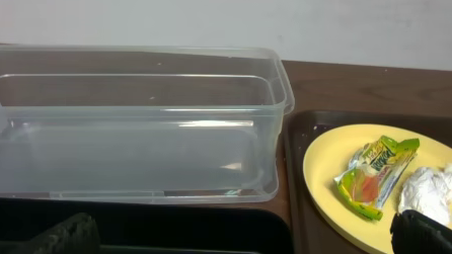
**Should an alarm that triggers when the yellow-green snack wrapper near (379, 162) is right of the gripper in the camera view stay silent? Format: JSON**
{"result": "no"}

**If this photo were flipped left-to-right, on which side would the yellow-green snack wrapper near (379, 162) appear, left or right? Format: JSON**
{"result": "left"}

